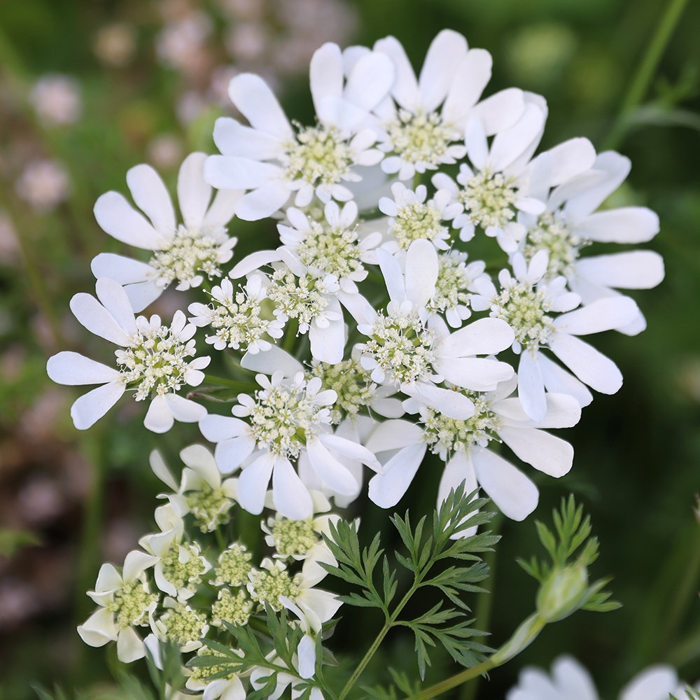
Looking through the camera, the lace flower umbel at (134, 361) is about 0.144 metres away.
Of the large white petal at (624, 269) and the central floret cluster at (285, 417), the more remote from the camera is the large white petal.
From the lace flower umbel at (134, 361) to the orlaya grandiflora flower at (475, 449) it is 0.043 metres.
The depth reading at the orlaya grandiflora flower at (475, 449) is 0.150 metres.
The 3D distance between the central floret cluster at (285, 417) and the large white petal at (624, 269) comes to 0.053 metres.
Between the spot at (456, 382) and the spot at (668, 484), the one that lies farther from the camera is the spot at (668, 484).
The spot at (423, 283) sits 0.143 metres from the camera.
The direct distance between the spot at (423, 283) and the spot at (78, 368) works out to 0.042 metres.
